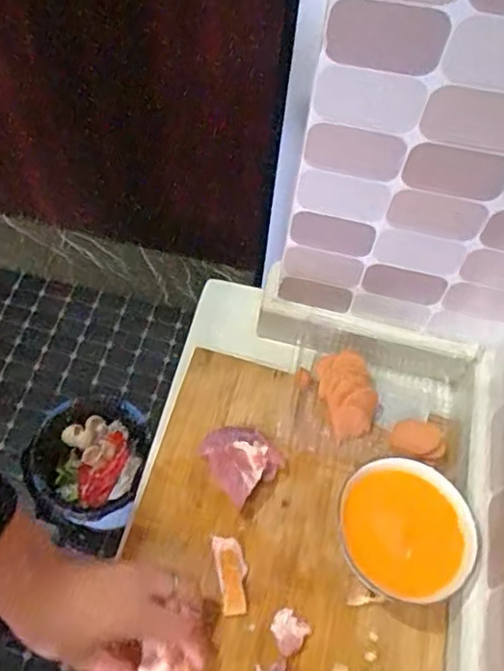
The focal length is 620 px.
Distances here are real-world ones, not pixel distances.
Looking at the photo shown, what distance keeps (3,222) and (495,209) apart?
1.436 m

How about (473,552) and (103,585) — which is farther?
(473,552)

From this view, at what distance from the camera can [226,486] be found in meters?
0.577

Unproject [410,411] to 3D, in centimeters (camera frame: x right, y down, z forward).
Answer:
(16.1, 7.5, 66.9)

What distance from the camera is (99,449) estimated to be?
1.230 meters

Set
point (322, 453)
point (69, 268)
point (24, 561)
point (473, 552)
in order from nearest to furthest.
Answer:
point (24, 561)
point (473, 552)
point (322, 453)
point (69, 268)

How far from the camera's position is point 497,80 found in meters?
0.389

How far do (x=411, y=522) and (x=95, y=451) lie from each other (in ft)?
2.645

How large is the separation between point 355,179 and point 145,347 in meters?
1.102

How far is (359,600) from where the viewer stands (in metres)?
0.566

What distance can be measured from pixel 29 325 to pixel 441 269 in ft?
3.938

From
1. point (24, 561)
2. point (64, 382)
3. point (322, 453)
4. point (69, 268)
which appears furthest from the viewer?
point (69, 268)

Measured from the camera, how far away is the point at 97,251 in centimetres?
162.3

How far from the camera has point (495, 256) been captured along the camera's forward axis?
0.533 m

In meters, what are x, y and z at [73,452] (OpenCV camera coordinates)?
(-0.350, 0.227, 1.225)

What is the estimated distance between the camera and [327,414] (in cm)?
63.8

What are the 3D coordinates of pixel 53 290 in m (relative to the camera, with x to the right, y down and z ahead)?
(-0.517, -0.118, 1.570)

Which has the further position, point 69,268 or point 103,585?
point 69,268

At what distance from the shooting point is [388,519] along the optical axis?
0.561 m

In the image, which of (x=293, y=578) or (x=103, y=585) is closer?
(x=103, y=585)

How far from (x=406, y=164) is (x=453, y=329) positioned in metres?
0.230

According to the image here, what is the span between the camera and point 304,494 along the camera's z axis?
0.609 meters

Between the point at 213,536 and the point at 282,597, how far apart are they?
0.076m
